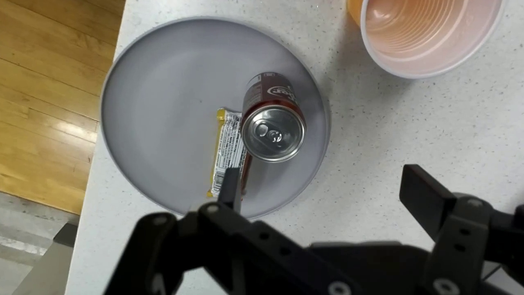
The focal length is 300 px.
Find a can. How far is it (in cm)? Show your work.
Location: (273, 121)
Edges: (242, 117), (303, 117)
Apparent span = 303 − 242 = 61 px
Actual span ≈ 5.0 cm
Distance = focal length × actual span ÷ apparent span = 300 × 5.0 ÷ 61 = 24.6 cm
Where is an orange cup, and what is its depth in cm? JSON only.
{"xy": [423, 34], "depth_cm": 25.6}
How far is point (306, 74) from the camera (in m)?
0.322
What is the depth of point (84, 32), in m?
1.130
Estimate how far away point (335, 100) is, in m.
0.349
